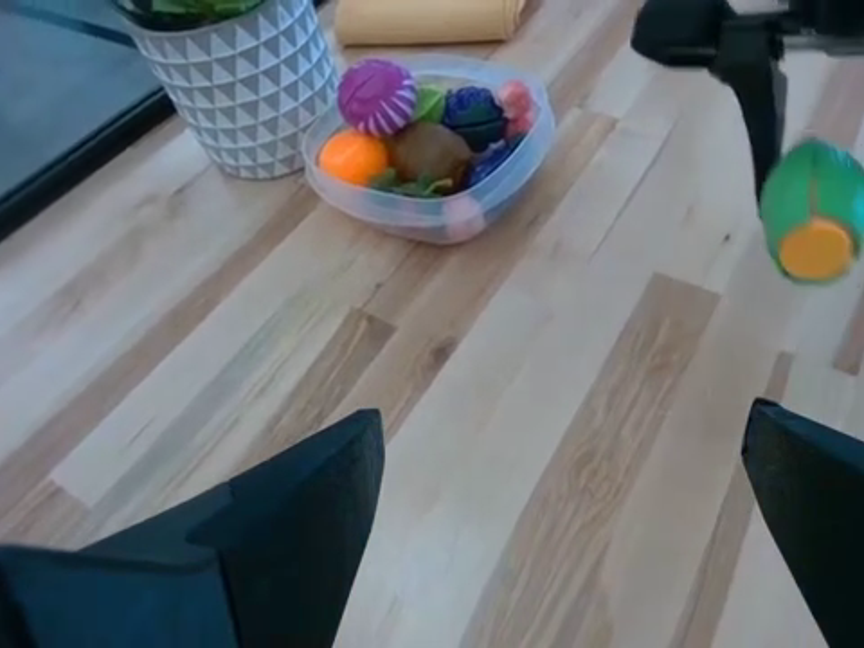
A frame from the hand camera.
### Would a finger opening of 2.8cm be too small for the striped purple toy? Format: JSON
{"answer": true}

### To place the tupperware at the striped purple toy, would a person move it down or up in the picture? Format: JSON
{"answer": "up"}

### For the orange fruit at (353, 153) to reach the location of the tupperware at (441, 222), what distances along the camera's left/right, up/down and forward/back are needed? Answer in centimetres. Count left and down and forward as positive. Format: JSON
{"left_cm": -6.6, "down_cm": 5.4, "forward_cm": -2.7}

